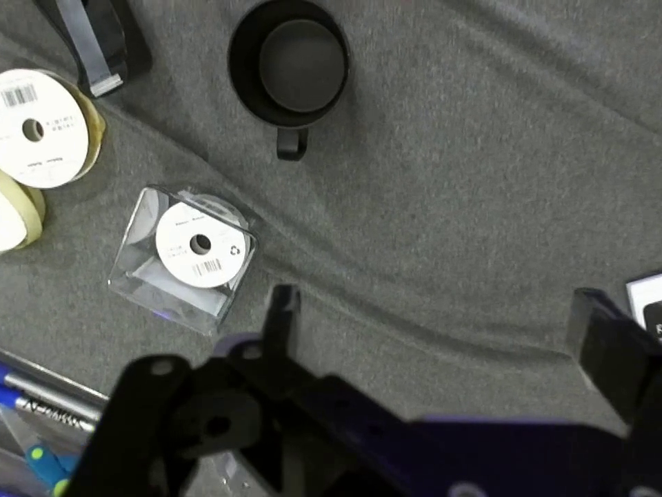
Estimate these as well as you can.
Estimate, in the real 3D scene, the distance from the spot at (42, 395) to the spot at (622, 170). (in centimetres) Format: JSON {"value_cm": 60.7}
What's the distance from my viewpoint to the spot at (214, 289)? (in centimetres) Format: JSON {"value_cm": 48.1}
Depth order question: does the spot at (473, 454) come after the spot at (458, 330) going away from the camera? Format: JSON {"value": false}
